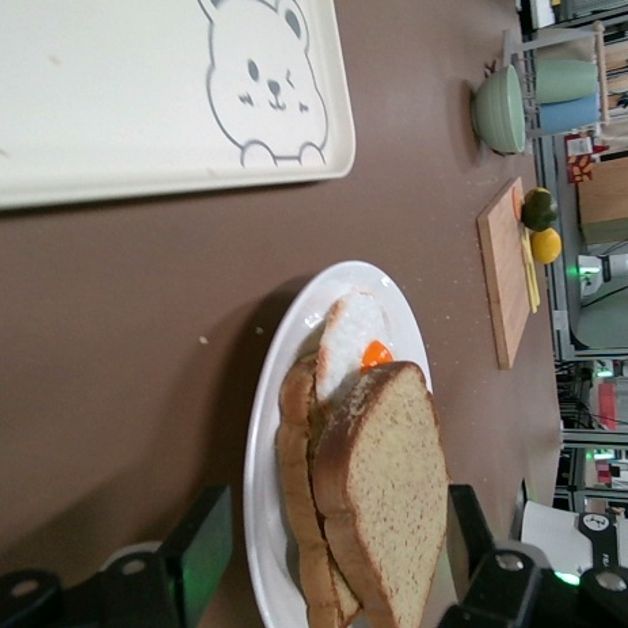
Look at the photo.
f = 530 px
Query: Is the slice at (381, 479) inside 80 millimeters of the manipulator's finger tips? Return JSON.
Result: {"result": false}
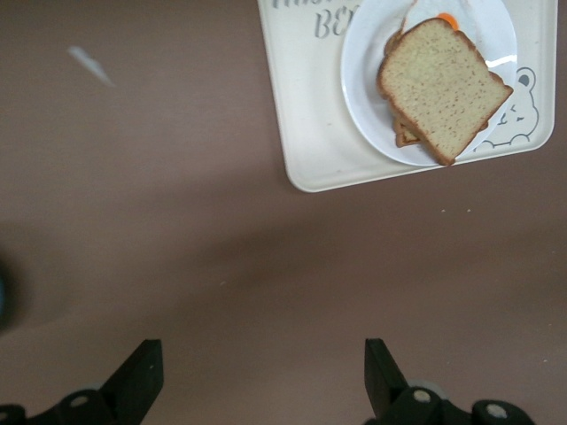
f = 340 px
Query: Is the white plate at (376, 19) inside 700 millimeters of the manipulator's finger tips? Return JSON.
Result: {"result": true}
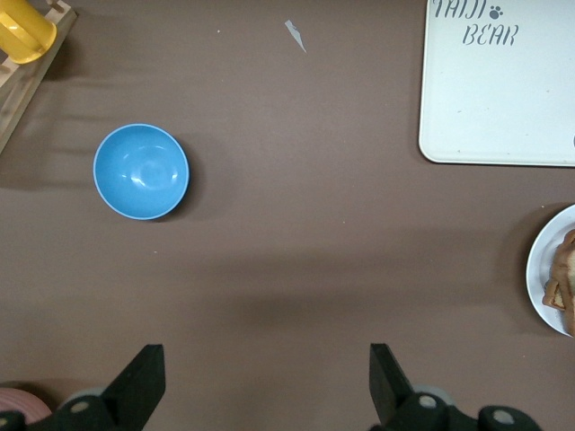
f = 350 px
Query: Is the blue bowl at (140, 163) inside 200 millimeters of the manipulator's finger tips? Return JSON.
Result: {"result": false}
